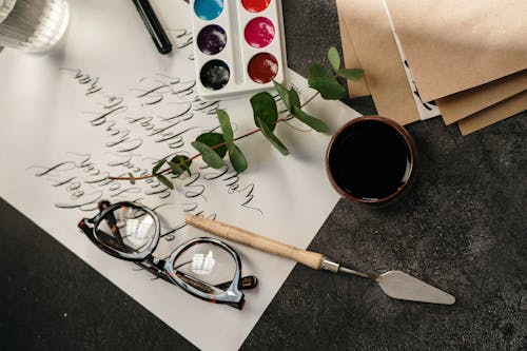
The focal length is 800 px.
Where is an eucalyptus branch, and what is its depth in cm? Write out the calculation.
Location: (262, 121)
Opposite edges: (109, 178), (357, 69)
Size in pixels = sqrt((357 - 109)**2 + (178 - 69)**2) = 271 px
Real size ~ 20.8 cm
Distance = focal length * real size / size in pixels = 800 * 20.8 / 271 = 61.4 cm
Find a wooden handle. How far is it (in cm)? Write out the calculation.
Location: (256, 241)
Opposite edges: (184, 218), (320, 262)
Size in pixels = sqrt((320 - 184)**2 + (262 - 218)**2) = 143 px
Real size ~ 11.1 cm
Distance = focal length * real size / size in pixels = 800 * 11.1 / 143 = 62.1 cm
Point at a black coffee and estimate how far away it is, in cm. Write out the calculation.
Location: (369, 160)
Opposite edges: (329, 160), (409, 159)
Size in pixels = sqrt((409 - 329)**2 + (160 - 159)**2) = 80 px
Real size ~ 6.0 cm
Distance = focal length * real size / size in pixels = 800 * 6.0 / 80 = 60.0 cm
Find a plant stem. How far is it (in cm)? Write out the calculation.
Location: (219, 144)
Opposite edges: (110, 178), (318, 94)
Size in pixels = sqrt((318 - 110)**2 + (178 - 94)**2) = 224 px
Real size ~ 17.6 cm
Distance = focal length * real size / size in pixels = 800 * 17.6 / 224 = 62.9 cm
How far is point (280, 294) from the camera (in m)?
0.633
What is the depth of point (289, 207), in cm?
63.2
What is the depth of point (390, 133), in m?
0.593
